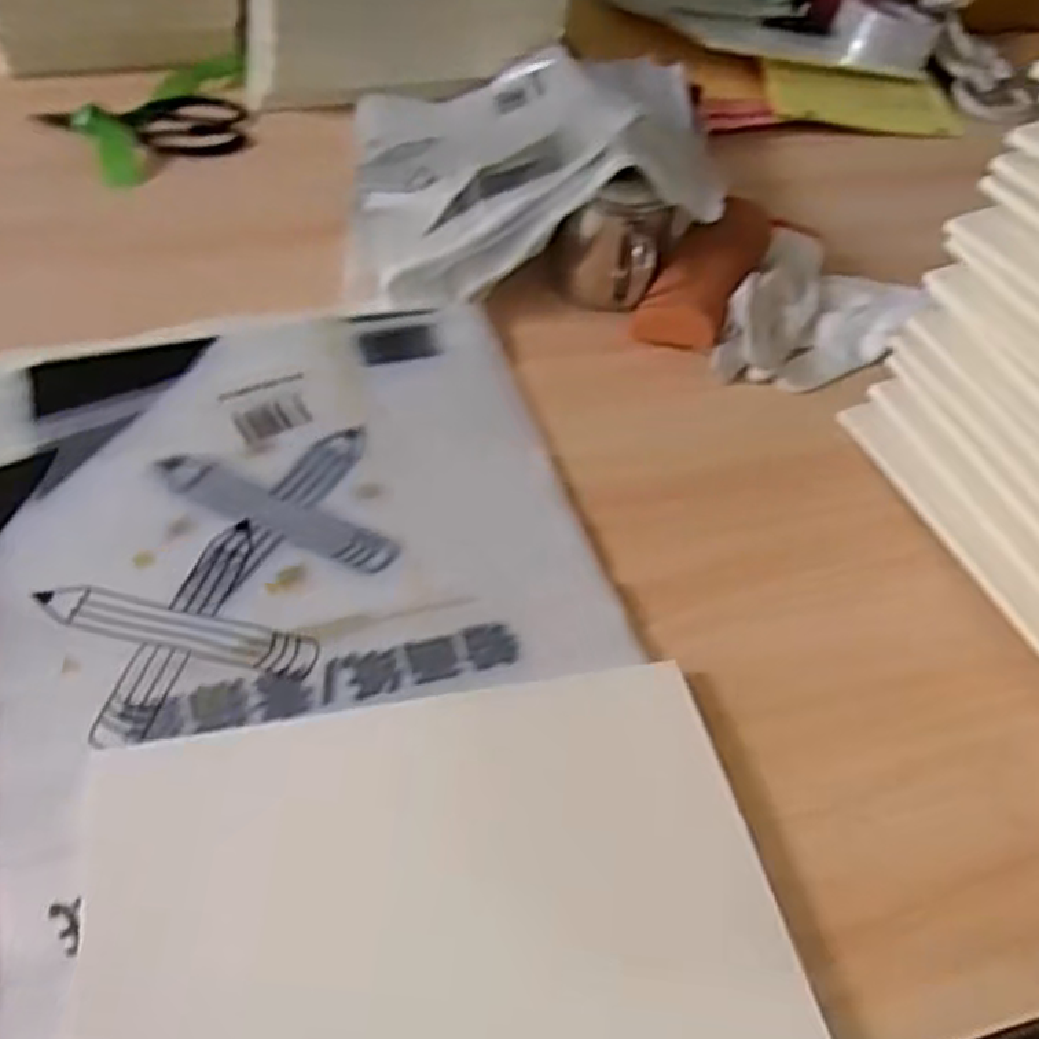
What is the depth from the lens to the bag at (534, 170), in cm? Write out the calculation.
Opposite edges: (345, 289), (725, 186)
Physical span across the view: about 31.2 cm
Span in the image = sqrt((725 - 345)^2 + (289 - 186)^2) = 394 px
Focal length: about 1030 px
Depth = focal length * physical span / span in the image = 1030 * 31.2 / 394 = 81.6 cm
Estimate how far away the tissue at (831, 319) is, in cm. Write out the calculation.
Opposite edges: (737, 286), (883, 357)
Physical span across the view: about 12.2 cm
Span in the image = sqrt((883 - 737)^2 + (357 - 286)^2) = 162 px
Depth = focal length * physical span / span in the image = 1030 * 12.2 / 162 = 77.6 cm
